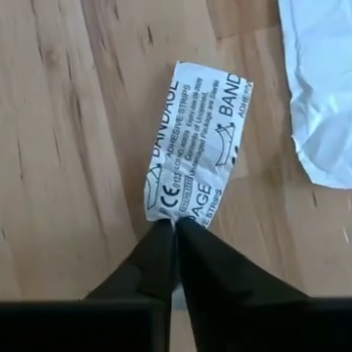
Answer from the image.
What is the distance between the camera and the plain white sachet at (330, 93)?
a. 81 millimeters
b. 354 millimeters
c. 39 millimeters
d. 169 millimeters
a.
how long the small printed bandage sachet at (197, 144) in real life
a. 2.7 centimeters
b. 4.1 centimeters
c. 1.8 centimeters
b.
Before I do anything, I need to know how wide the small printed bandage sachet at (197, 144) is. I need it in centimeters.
2.1 centimeters
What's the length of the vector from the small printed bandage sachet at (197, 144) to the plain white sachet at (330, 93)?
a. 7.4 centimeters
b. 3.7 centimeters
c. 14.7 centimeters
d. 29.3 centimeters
b.
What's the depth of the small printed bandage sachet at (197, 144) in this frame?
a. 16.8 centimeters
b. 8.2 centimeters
b.
